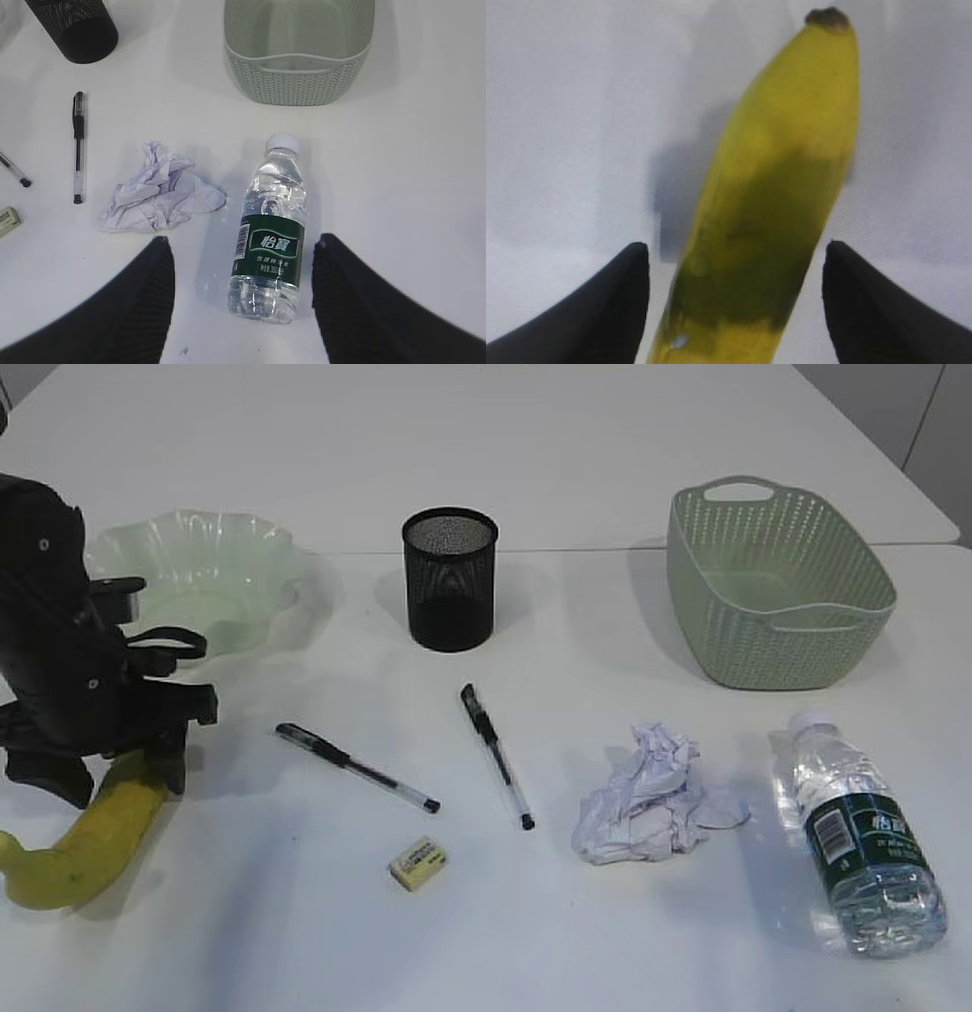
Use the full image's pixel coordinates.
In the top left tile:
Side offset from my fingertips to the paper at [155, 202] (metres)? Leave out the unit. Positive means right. -0.081
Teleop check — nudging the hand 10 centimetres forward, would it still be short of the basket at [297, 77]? yes
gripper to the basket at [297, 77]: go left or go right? right
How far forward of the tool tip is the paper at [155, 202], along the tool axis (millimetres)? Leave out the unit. 227
